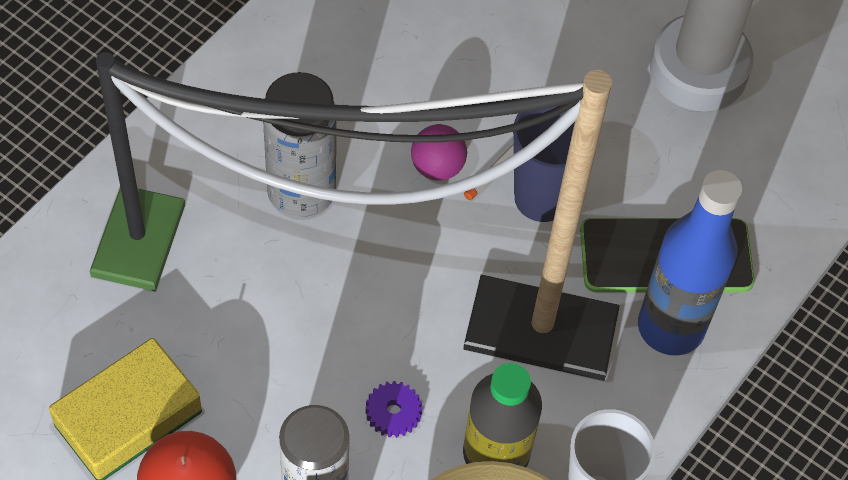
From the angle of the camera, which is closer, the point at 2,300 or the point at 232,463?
the point at 232,463

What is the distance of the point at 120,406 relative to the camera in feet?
4.81

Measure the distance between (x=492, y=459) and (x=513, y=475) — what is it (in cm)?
2.1

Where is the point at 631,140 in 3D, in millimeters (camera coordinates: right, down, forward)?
(191, -92, 1659)

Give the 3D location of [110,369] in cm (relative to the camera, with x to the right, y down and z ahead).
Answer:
(-25.8, 10.7, 148.1)

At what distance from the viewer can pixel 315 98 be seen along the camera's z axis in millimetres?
1488

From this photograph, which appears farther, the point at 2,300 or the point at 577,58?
the point at 577,58

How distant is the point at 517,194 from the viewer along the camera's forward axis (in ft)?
5.24

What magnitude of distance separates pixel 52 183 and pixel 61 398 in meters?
1.14

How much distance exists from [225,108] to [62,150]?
4.240 ft

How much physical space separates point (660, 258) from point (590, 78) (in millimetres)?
273

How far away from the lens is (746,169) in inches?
64.92

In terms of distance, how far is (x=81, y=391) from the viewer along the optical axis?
147.0 cm

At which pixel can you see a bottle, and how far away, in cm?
(692, 269), 142.7 cm

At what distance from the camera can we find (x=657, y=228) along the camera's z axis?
160.4 cm

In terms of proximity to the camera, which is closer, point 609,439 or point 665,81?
point 609,439

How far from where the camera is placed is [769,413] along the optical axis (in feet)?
7.99

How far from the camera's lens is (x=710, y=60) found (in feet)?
5.37
